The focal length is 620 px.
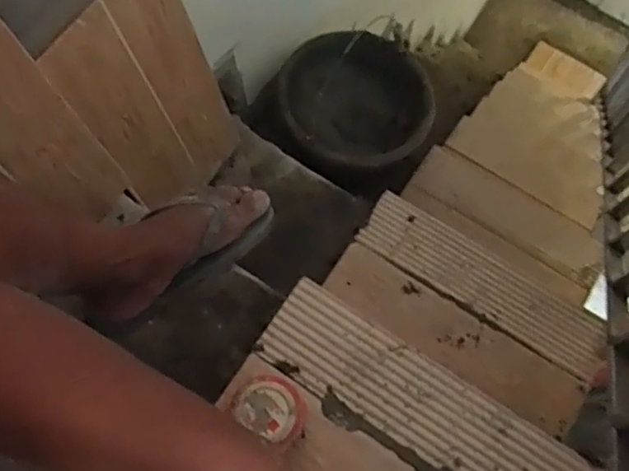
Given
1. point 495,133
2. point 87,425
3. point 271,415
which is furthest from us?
point 495,133

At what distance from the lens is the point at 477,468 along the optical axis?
0.632 metres

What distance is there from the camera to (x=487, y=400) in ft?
2.145

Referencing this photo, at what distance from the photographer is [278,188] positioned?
40.82 inches

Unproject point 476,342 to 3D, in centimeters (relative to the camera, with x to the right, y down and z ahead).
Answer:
(23.6, 15.6, 90.1)

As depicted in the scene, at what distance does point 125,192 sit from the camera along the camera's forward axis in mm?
791

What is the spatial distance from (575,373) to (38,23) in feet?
2.725

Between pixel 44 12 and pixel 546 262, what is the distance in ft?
3.100

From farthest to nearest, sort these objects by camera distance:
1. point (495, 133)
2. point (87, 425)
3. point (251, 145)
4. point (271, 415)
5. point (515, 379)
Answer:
1. point (495, 133)
2. point (251, 145)
3. point (515, 379)
4. point (271, 415)
5. point (87, 425)

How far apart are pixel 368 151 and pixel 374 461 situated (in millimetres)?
612

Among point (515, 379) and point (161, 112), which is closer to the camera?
point (161, 112)

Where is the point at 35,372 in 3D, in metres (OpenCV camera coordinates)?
(-0.134, 0.066, 0.298)

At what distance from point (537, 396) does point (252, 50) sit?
74.2cm

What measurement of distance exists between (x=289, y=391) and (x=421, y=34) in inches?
80.63

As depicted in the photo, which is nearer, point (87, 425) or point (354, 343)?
point (87, 425)

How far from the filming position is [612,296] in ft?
3.166

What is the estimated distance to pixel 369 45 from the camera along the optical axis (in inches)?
44.99

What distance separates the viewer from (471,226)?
1.197 meters

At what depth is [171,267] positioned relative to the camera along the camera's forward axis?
27.27 inches

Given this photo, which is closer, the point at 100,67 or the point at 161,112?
the point at 100,67

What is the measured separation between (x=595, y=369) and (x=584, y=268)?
1.059 ft

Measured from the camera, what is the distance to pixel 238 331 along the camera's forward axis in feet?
2.426

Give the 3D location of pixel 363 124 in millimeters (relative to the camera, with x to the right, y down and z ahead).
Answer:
(89, -199, 1115)
